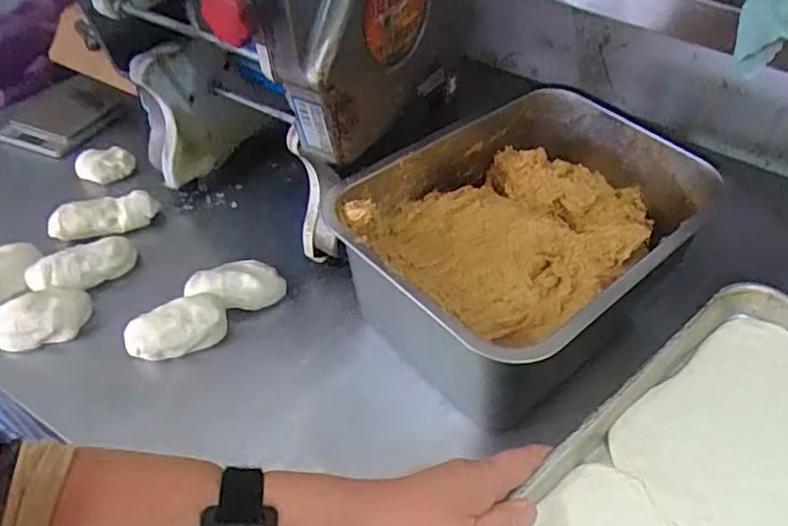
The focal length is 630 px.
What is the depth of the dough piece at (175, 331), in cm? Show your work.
Edges: (124, 345), (226, 312)
True span ≈ 10.7 cm
Apparent span = √((226 - 124)² + (345 - 312)²) = 107 px
Distance from the camera = focal length · true span / apparent span = 630 · 10.7 / 107 = 63.0 cm
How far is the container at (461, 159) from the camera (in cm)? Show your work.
Edges: (365, 318), (693, 154)
True span ≈ 37.8 cm
Apparent span = √((693 - 365)² + (318 - 154)²) = 367 px
Distance from the camera = focal length · true span / apparent span = 630 · 37.8 / 367 = 64.9 cm
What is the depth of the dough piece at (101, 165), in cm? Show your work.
Edges: (74, 169), (136, 162)
True span ≈ 7.9 cm
Apparent span = √((136 - 74)² + (169 - 162)²) = 62 px
Distance from the camera = focal length · true span / apparent span = 630 · 7.9 / 62 = 80.3 cm
